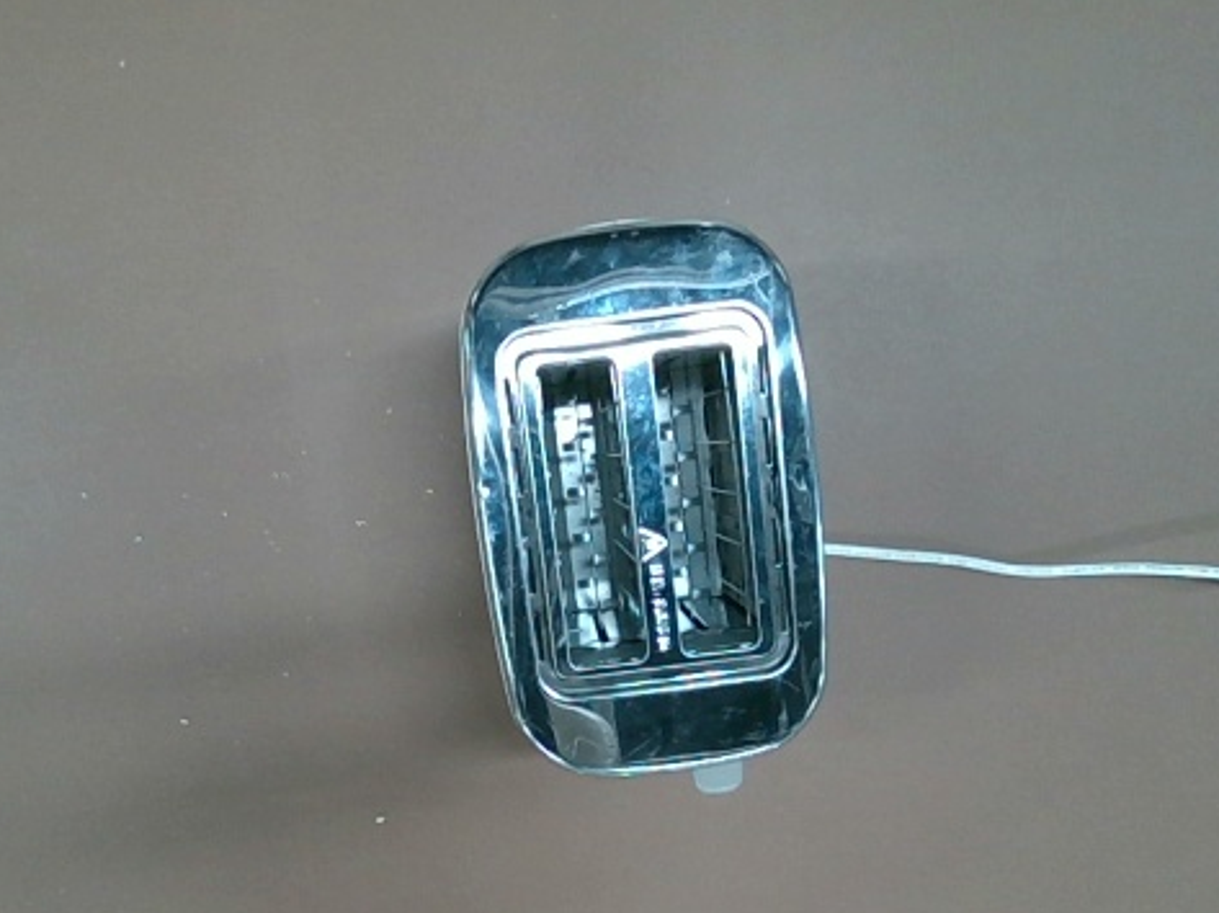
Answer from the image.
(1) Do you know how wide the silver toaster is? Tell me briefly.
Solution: Around 0.153 m, I'd say.
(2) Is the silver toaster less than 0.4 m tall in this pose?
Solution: Yes
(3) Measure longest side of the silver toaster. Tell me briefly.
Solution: That's around 0.245 m.
